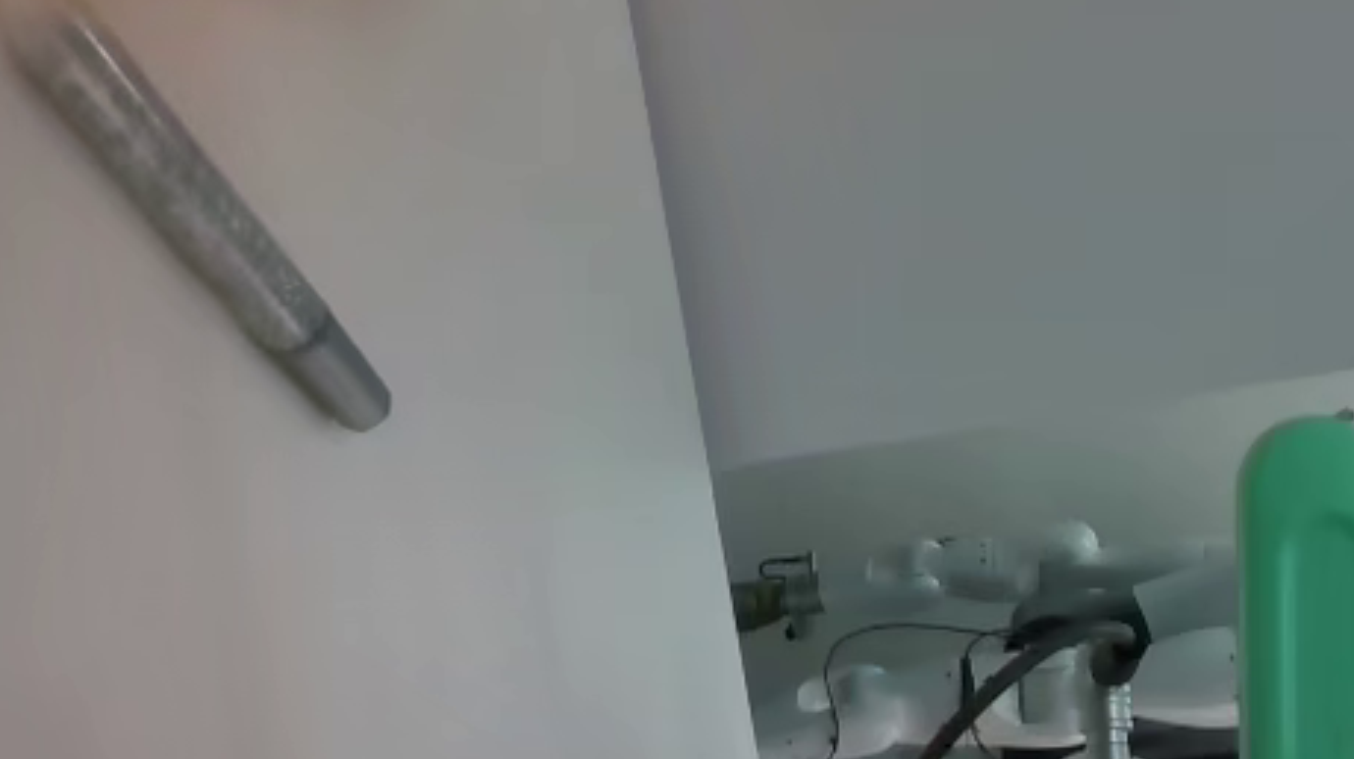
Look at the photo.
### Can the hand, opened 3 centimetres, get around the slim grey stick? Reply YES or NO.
YES

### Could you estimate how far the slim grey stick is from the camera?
32.5 centimetres

